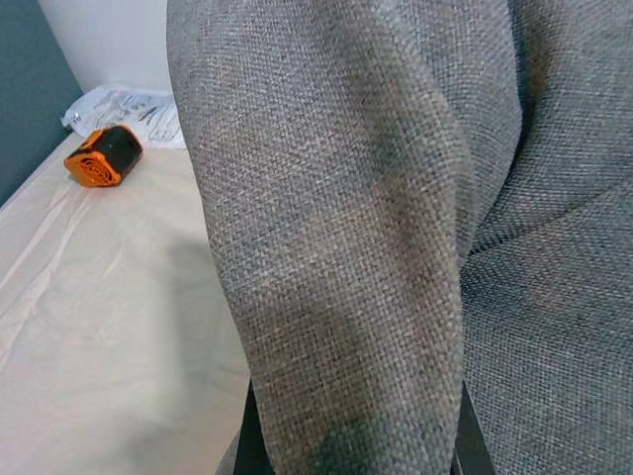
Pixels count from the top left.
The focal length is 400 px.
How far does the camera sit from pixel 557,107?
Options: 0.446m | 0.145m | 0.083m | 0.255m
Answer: 0.083m
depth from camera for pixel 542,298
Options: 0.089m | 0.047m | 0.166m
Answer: 0.089m
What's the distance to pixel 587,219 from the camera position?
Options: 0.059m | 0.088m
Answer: 0.088m
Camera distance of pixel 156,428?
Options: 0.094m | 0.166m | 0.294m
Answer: 0.294m
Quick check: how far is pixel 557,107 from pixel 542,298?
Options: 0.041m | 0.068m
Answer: 0.041m
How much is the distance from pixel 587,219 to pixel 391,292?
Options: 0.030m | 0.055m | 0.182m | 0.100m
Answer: 0.055m
